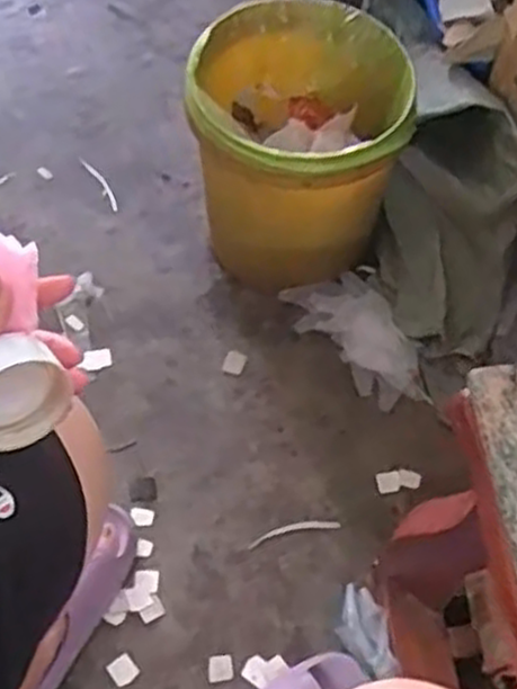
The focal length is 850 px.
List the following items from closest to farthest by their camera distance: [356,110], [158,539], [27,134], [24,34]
[158,539], [356,110], [27,134], [24,34]

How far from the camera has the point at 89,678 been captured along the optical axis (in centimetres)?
91.7

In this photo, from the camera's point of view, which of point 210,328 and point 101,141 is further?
point 101,141

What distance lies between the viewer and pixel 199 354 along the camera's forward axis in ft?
3.73

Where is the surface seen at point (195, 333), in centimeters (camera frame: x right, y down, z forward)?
(-8.5, -1.4, 115.8)

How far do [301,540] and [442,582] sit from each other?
0.19 metres

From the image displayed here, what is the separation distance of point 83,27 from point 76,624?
1.02 meters

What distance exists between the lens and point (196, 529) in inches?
39.80

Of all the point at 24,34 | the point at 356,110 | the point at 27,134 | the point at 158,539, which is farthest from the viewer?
the point at 24,34

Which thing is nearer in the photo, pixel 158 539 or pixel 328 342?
pixel 158 539

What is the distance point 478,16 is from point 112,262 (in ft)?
2.04

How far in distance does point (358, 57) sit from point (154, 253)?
387 mm

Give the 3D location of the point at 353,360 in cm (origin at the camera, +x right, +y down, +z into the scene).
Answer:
(12.7, 2.2, 113.8)

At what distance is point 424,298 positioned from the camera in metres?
1.13

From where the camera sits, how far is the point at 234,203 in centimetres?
102.4

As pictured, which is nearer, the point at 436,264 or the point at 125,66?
the point at 436,264

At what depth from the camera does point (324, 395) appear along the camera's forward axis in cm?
112.6

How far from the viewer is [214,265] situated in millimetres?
1199

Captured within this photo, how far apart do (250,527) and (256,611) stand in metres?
0.10

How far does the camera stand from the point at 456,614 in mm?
888

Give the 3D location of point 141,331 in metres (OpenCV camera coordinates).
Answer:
(-0.158, -0.017, 1.157)

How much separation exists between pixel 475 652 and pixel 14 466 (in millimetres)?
578

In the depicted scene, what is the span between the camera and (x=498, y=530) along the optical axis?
544 mm
